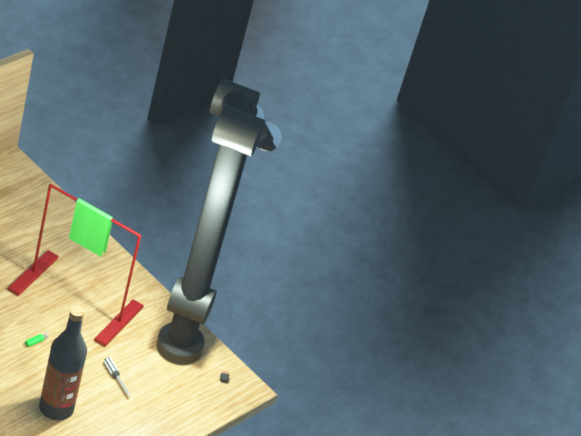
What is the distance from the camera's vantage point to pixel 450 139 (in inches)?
259.26

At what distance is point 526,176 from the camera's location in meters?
6.408

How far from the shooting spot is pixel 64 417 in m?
4.615

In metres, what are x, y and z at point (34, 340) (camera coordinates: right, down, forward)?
(-0.562, 0.268, 4.748)

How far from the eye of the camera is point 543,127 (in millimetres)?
6283

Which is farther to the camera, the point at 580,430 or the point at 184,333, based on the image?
the point at 580,430

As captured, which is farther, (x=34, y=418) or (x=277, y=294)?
(x=277, y=294)

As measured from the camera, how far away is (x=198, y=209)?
6.156 metres

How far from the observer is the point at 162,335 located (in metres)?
4.812

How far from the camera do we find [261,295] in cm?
596.1

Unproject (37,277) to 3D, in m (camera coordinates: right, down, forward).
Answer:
(-0.573, 0.136, 4.901)

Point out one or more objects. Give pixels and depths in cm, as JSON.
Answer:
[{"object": "plug", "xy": [36, 339], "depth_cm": 475.1}, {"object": "screwdriver", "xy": [115, 372], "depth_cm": 472.7}]

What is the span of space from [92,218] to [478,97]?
2024 mm

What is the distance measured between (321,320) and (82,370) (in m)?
1.491

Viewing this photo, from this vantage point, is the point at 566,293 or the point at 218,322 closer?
the point at 218,322

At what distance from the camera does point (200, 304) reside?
4699 millimetres

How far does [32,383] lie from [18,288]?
0.273 metres

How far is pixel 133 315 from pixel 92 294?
0.110 m
